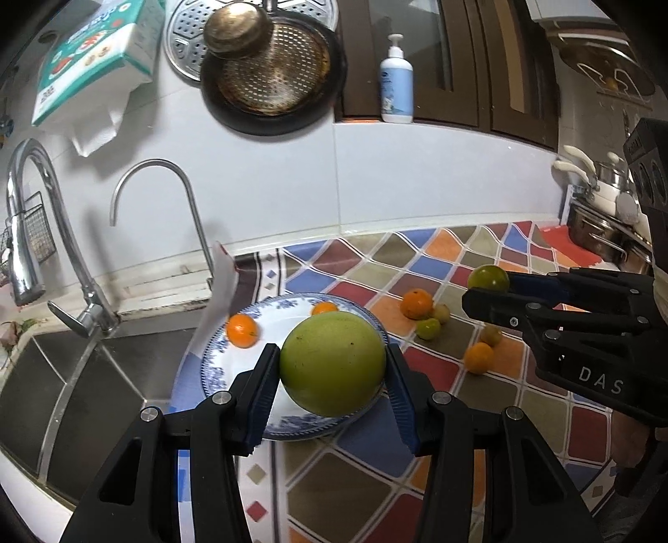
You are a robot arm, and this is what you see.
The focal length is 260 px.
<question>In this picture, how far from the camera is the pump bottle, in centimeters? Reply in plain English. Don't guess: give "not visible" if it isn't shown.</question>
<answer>It's 34.6 cm away.</answer>
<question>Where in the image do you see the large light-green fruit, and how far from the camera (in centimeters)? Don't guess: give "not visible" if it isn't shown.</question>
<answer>(332, 364), 9.1 cm</answer>
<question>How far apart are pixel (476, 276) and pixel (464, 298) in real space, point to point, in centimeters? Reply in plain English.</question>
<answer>Roughly 1.6 cm.</answer>
